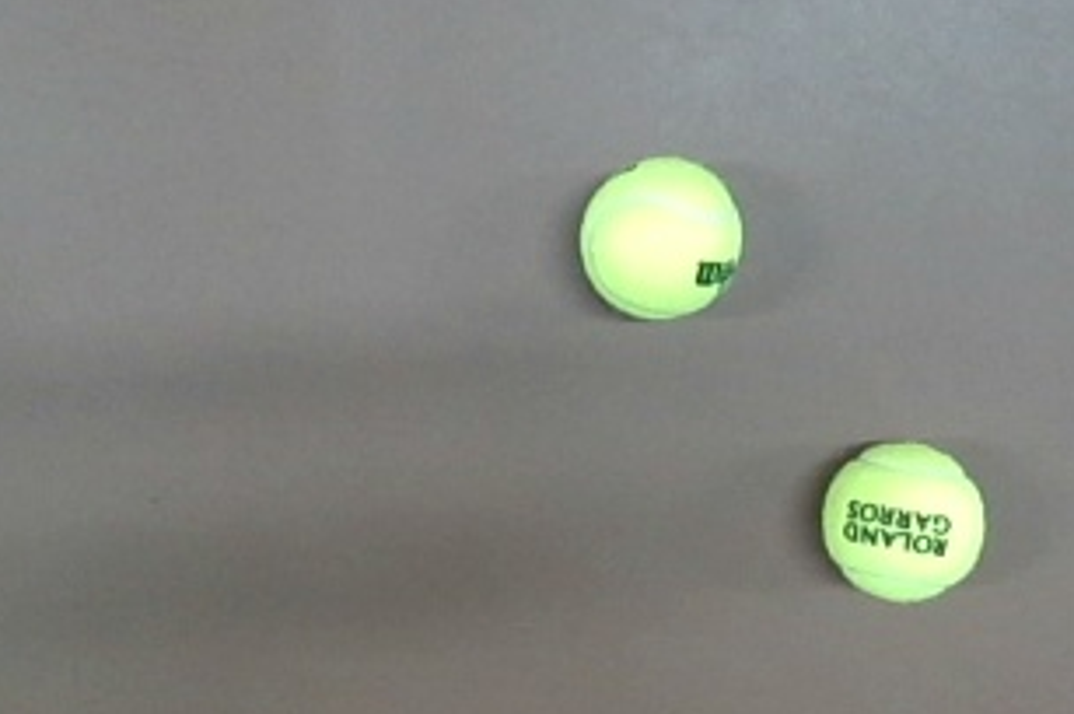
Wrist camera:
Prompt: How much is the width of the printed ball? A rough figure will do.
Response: approx. 7 cm

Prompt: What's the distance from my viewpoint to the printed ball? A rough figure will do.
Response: approx. 56 cm

